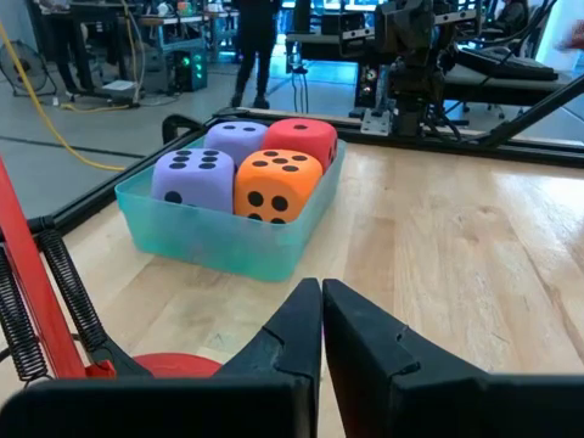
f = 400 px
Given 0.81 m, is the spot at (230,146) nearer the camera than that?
Yep
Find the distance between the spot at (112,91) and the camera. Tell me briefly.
The spot at (112,91) has a depth from the camera of 3.998 m.
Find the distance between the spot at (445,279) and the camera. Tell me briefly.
The camera is separated from the spot at (445,279) by 0.377 m.
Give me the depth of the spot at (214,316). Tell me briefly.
Relative to the camera, the spot at (214,316) sits at a depth of 0.319 m.
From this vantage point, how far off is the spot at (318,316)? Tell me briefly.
The distance from the camera to the spot at (318,316) is 0.081 m.
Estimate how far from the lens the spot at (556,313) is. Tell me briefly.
Seen from the camera, the spot at (556,313) lies at a depth of 0.342 m.
